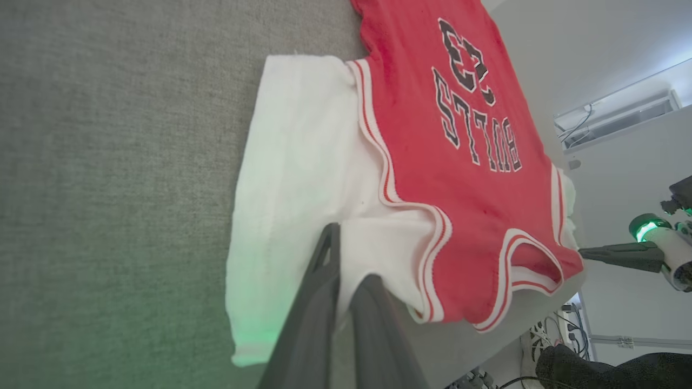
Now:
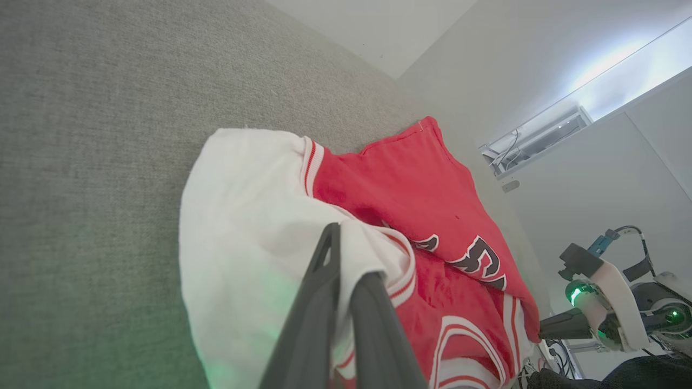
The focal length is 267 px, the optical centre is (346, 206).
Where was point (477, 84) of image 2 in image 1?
[560, 45]
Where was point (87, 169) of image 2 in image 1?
[270, 19]
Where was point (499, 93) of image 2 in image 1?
[582, 59]
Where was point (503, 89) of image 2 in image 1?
[588, 55]
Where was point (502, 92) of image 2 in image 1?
[586, 59]
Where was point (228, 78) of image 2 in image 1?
out of view
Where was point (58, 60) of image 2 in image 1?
out of view
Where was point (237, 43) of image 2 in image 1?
out of view
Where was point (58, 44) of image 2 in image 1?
out of view
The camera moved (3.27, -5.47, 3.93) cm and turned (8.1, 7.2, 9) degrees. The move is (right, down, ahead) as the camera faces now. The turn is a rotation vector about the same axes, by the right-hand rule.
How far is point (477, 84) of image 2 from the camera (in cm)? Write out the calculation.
Match in image 1: (560, 45)
Lens distortion: too large to triangulate
Estimated depth ≈ 92.6 cm
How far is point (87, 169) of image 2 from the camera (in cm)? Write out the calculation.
Match in image 1: (270, 19)
Lens distortion: too large to triangulate
Estimated depth ≈ 10.2 cm
